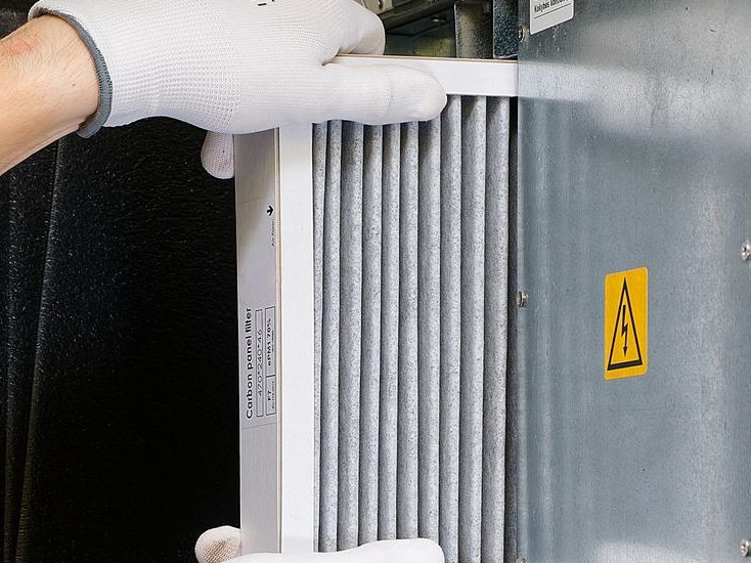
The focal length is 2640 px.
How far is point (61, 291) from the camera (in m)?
1.43
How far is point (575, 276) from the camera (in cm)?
124.5
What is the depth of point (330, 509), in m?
1.26
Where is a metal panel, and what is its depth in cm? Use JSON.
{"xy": [634, 433], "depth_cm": 120.4}
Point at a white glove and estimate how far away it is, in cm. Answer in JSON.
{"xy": [239, 51], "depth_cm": 124.0}
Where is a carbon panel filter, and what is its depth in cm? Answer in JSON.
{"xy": [385, 331], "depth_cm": 126.6}
